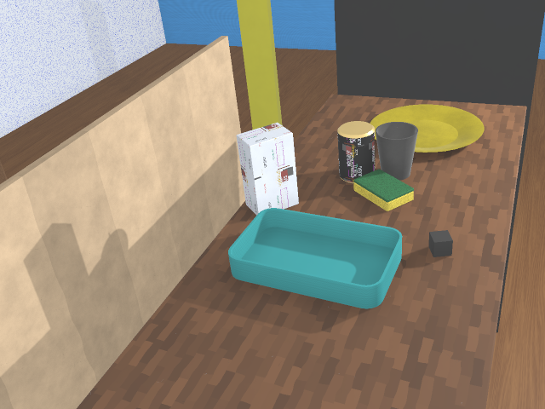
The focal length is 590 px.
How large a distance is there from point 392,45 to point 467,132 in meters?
0.38

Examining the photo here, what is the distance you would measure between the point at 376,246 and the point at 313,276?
0.17m

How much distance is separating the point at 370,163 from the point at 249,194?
0.26m

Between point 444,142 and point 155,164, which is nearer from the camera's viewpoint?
point 444,142

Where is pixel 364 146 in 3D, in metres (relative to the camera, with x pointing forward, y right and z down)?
(1.158, 0.180, -0.115)

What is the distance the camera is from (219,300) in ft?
3.08

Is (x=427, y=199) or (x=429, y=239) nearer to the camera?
(x=429, y=239)

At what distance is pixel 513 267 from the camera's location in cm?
222.4

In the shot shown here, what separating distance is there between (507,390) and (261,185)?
1.14 metres

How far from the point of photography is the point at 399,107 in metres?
1.46

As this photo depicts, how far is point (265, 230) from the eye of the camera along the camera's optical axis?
42.89 inches

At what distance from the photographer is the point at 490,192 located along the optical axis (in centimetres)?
113.2

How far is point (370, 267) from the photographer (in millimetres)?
970

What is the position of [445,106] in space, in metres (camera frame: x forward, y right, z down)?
(1.437, 0.424, -0.241)

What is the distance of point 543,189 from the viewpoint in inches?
104.45

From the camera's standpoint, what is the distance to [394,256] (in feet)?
3.06

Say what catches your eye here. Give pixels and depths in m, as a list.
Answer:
- cup (396, 149): 1.153 m
- plate (435, 126): 1.386 m
- cube (440, 244): 0.966 m
- box (268, 168): 1.090 m

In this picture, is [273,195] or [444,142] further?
[444,142]
